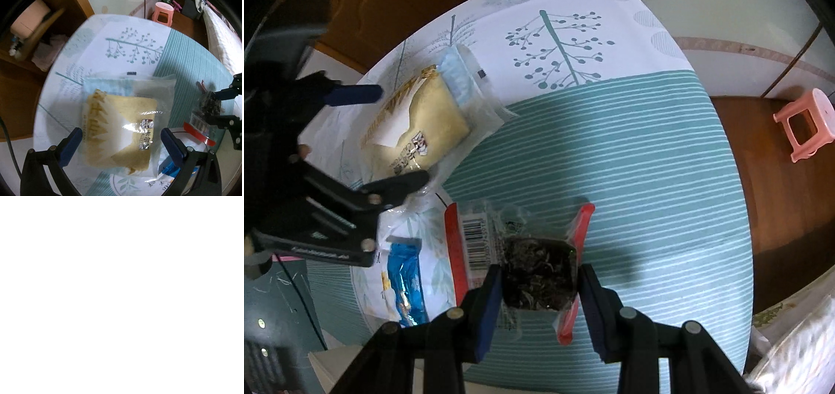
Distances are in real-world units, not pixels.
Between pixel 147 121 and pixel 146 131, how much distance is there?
1.1 centimetres

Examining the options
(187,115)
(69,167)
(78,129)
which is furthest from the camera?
(69,167)

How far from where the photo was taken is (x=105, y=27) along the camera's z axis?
0.151 m

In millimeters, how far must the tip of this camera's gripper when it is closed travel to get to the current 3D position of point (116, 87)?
57

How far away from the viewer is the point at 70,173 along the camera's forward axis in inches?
5.34

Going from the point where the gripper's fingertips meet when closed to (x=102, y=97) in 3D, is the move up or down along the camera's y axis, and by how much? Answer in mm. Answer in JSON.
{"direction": "up", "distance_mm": 41}

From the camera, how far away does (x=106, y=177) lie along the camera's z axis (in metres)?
0.125

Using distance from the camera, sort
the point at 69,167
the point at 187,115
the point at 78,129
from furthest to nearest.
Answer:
the point at 69,167
the point at 187,115
the point at 78,129

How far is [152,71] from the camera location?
0.129 m

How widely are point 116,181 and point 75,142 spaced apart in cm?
11.5

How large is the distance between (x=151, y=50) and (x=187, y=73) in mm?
71

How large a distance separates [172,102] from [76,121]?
15.4 centimetres

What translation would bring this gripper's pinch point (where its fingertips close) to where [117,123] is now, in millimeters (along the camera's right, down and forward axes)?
(-3, -12, -31)

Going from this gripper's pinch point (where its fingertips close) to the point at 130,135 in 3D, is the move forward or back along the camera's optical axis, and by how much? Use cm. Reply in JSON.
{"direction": "back", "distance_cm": 3.2}

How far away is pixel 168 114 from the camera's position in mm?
119

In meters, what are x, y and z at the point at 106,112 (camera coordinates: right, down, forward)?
(-0.016, 0.011, 0.103)

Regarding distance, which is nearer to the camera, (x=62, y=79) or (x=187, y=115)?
(x=187, y=115)

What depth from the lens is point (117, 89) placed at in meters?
0.134

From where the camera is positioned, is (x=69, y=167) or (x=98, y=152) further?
(x=69, y=167)

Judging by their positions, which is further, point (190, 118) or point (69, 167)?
point (69, 167)

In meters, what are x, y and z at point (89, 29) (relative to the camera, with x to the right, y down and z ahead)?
(-0.072, -0.170, 0.158)

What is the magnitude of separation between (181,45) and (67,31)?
599 millimetres

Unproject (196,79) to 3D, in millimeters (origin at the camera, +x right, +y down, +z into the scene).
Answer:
(131, -39, 116)

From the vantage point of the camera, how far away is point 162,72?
0.414ft

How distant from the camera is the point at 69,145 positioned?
2.76 inches

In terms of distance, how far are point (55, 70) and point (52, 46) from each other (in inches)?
20.25

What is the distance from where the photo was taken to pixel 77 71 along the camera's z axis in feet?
0.486
